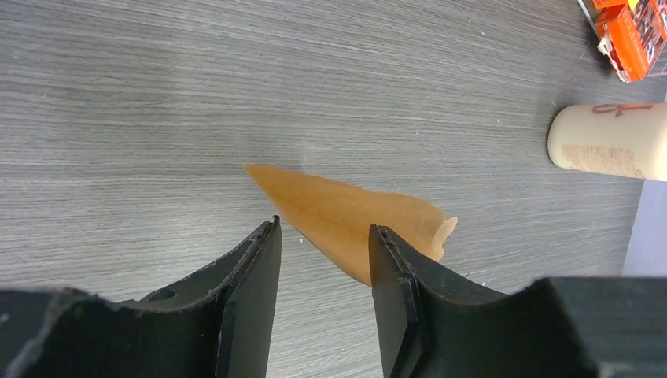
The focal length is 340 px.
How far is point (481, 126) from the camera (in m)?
0.357
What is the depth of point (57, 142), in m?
0.200
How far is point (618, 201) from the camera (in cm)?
52.3
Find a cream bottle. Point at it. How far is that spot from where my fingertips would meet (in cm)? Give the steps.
Where the fingertips would meet: at (326, 232), depth ≈ 14.9 cm
Cream bottle: at (607, 138), depth ≈ 35.2 cm
Forward = object depth - fingertip depth = 35.2 - 14.9 = 20.3 cm
Right of the fingertips ≈ 29.0 cm
Down from the fingertips ≈ -7.2 cm
Distance = √(forward² + right² + down²) = √(20.3² + 29.0² + (-7.2)²) = 36.1 cm
